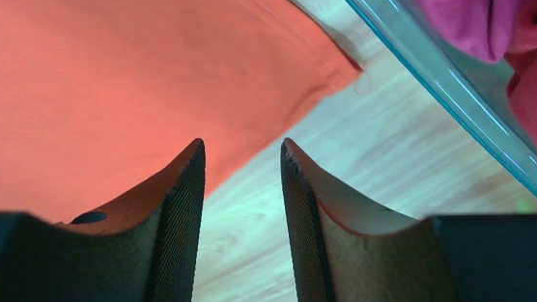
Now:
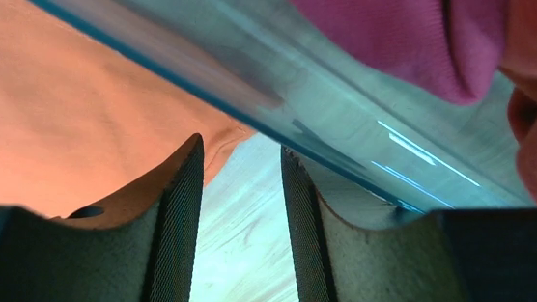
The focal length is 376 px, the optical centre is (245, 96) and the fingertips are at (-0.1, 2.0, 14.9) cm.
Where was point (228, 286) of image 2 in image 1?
[275, 218]
